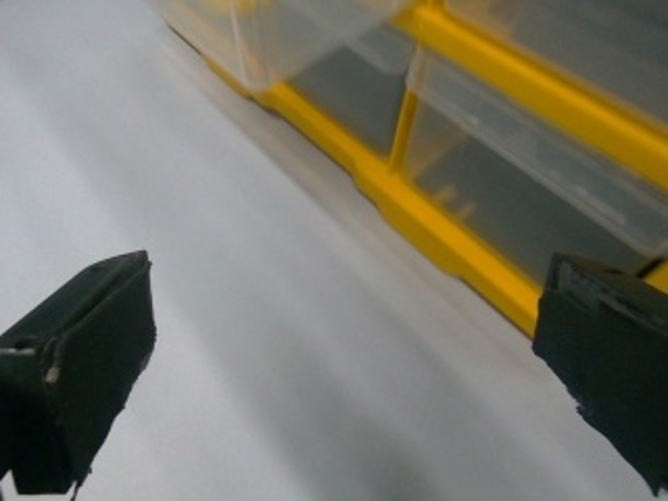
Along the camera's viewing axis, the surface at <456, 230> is 24 cm out.
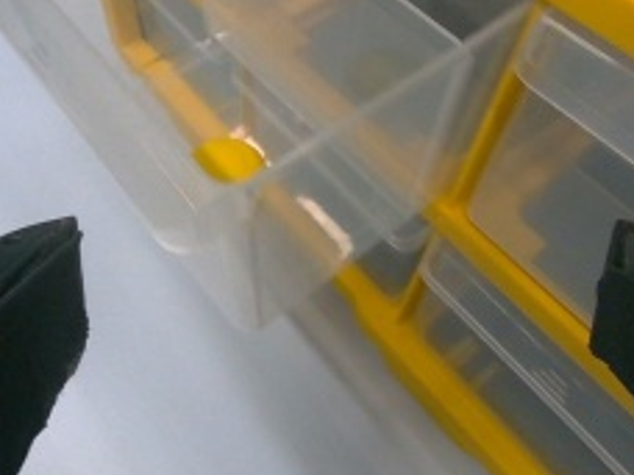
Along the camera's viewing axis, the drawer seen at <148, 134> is 11 cm out.
